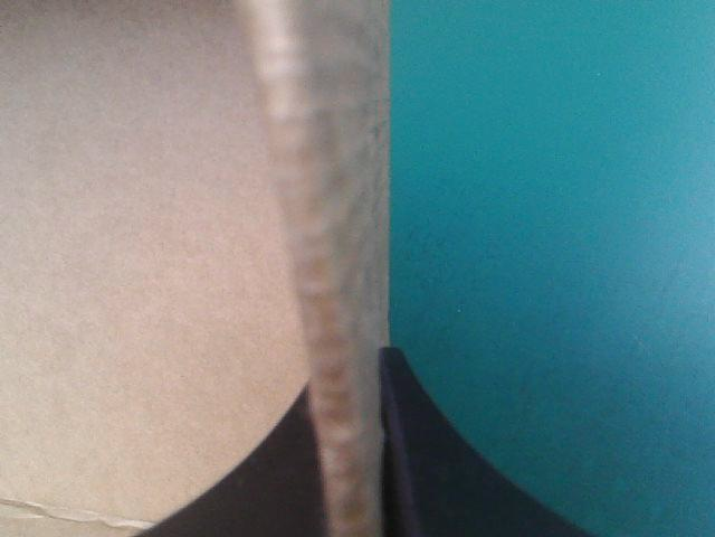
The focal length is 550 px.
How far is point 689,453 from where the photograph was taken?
0.30 meters

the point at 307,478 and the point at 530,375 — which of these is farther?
the point at 530,375

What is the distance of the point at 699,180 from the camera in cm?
33.9

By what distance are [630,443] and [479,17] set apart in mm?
361

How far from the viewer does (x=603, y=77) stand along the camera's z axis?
399mm

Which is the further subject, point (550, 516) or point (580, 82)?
point (580, 82)

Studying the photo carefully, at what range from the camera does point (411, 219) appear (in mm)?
466

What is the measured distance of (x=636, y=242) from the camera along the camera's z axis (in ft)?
1.15

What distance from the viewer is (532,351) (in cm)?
37.1

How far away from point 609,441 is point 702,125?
202 millimetres

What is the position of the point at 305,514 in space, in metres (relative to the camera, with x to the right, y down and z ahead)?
(-0.006, 0.031, 0.063)

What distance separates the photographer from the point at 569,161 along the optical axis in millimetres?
396

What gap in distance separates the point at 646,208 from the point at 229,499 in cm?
35.4

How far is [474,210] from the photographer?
0.43m

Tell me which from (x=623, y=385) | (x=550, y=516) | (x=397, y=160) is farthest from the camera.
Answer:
(x=397, y=160)

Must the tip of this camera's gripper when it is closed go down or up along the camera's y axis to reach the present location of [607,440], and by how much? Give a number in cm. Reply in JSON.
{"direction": "down", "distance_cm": 8.5}

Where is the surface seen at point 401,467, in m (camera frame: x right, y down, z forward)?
(0.006, 0.030, 0.075)

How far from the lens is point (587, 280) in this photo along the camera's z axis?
36.3cm

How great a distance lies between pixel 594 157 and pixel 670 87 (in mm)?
62

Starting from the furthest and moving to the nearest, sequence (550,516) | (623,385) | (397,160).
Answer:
(397,160) > (623,385) > (550,516)

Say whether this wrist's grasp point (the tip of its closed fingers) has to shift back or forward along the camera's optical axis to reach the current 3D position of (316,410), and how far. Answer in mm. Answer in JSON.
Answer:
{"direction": "back", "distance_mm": 32}

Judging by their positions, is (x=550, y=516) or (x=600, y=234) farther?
(x=600, y=234)

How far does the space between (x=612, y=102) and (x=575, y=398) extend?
204 millimetres

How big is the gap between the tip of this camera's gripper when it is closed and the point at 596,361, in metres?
0.27

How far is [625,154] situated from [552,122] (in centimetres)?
6.2

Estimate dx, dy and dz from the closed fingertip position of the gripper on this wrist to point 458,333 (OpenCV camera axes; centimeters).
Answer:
(7.4, 3.5, 28.5)

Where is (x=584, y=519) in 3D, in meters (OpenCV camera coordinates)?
(0.133, 0.161, 0.324)
